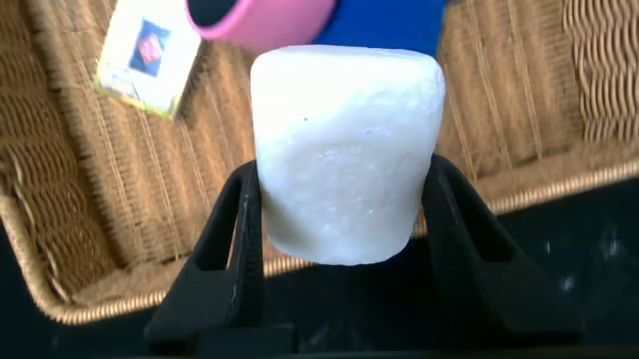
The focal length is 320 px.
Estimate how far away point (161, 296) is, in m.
0.191
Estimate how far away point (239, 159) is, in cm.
24.6
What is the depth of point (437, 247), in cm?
10.1
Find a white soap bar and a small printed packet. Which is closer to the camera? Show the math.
White soap bar: pixel (346, 100), depth ≈ 9.4 cm
Small printed packet: pixel (152, 43), depth ≈ 22.1 cm
Compare the depths: 9.4 < 22.1
Answer: white soap bar
